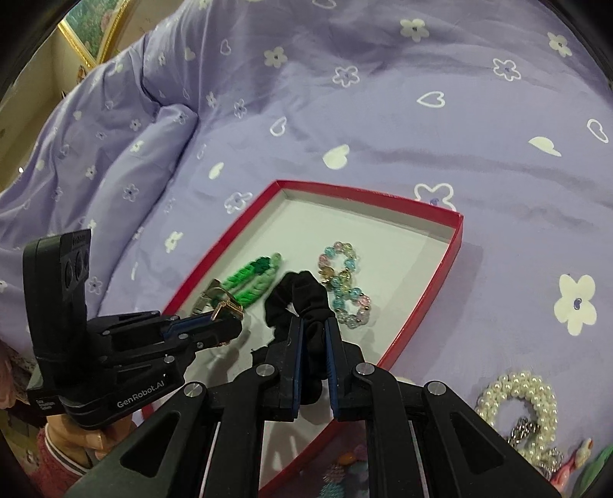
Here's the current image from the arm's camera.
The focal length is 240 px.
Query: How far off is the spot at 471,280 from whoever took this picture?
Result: About 12.5 centimeters from the camera.
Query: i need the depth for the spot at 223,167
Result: It's 38.0 centimeters away.
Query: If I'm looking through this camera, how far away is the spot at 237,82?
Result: Roughly 36.0 centimeters from the viewpoint.
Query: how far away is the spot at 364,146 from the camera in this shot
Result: Its depth is about 24.3 centimeters.
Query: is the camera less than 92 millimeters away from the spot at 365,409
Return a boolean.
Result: true
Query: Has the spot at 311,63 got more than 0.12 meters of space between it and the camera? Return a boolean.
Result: true
